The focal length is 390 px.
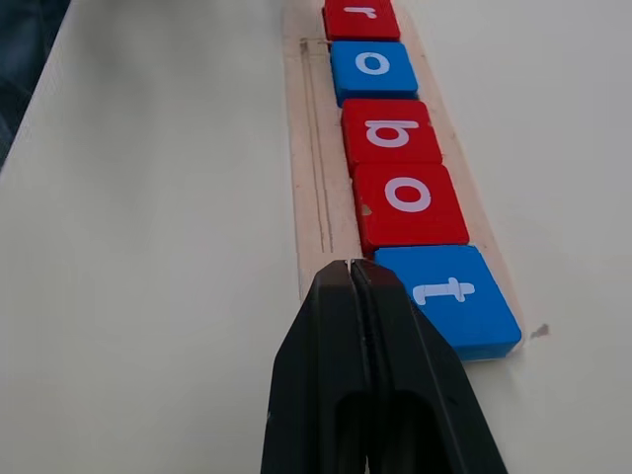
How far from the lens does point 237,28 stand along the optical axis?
18.1 cm

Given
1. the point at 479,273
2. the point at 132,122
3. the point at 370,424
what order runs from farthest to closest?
the point at 132,122
the point at 479,273
the point at 370,424

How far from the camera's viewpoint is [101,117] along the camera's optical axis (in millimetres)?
150

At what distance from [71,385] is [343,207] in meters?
0.09

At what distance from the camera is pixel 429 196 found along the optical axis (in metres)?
0.12

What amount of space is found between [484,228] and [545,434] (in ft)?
0.20

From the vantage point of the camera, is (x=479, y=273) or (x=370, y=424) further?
(x=479, y=273)

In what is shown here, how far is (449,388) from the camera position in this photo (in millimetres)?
60

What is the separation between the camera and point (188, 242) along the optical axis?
0.12 metres

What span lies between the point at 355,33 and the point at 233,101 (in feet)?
0.20

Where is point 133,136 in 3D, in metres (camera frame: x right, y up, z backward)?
(-0.067, 0.038, -0.147)

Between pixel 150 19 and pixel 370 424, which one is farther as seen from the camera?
pixel 150 19

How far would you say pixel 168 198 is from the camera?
0.13 metres

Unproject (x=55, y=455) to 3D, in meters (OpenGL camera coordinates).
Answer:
(-0.060, -0.052, -0.091)

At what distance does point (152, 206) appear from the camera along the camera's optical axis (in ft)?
0.43

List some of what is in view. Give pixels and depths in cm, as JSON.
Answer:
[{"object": "long pale-wood grooved tray", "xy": [313, 189], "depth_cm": 13.0}]

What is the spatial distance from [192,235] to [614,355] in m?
0.13

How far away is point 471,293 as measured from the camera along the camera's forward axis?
102 millimetres
